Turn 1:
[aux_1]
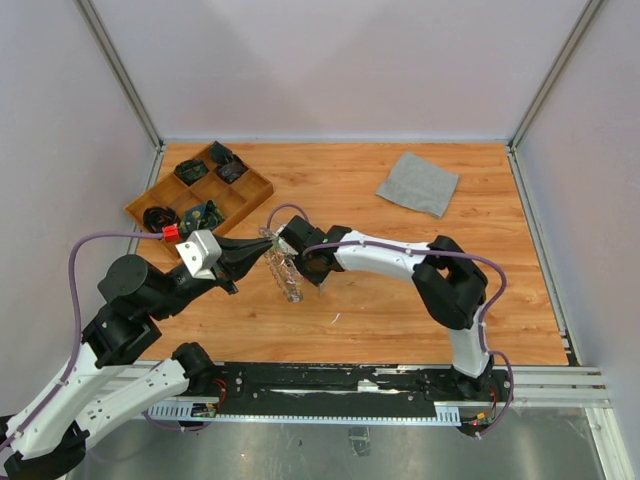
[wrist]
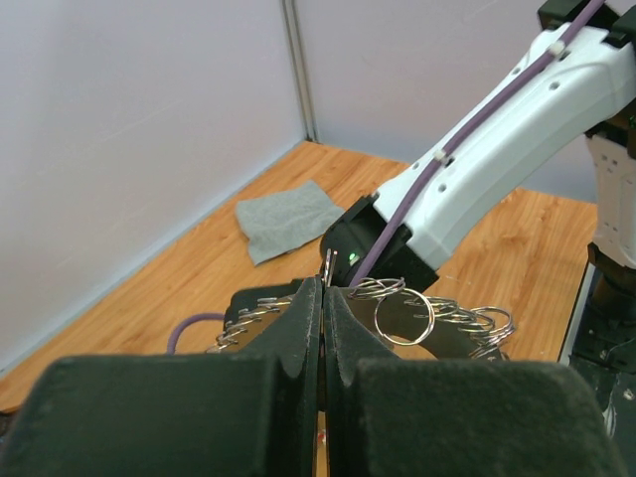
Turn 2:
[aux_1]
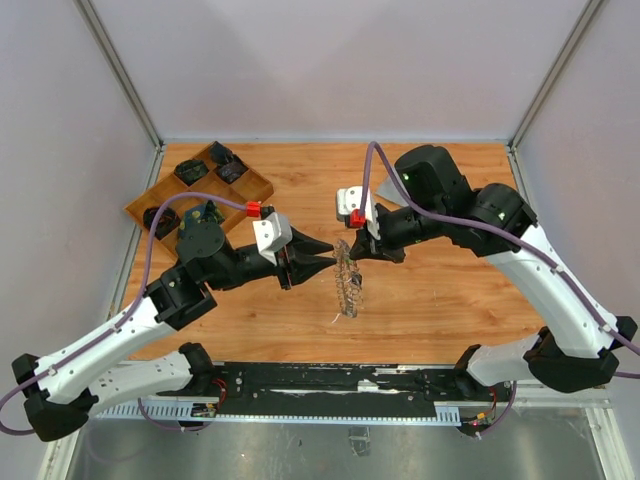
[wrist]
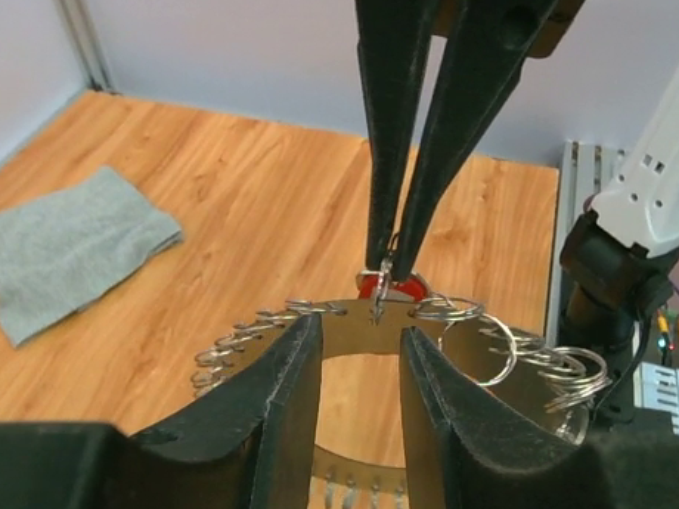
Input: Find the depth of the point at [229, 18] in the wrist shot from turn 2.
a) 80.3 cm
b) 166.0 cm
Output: a
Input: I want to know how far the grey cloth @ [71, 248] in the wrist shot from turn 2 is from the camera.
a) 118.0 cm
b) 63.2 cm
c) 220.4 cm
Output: b
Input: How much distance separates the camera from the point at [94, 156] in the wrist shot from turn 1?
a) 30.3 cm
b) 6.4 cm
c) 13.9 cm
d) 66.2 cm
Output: d
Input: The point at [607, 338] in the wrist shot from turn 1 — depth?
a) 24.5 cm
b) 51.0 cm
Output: b
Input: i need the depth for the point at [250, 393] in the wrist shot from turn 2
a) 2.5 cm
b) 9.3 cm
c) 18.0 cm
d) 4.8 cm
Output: b
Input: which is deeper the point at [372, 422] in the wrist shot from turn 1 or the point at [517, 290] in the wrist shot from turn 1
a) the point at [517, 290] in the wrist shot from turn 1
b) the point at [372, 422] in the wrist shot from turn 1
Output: a
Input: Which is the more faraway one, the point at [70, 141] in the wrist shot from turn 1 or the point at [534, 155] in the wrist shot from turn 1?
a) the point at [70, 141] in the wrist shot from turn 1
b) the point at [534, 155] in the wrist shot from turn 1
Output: a
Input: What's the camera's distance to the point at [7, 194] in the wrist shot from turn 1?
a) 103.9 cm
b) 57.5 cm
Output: b
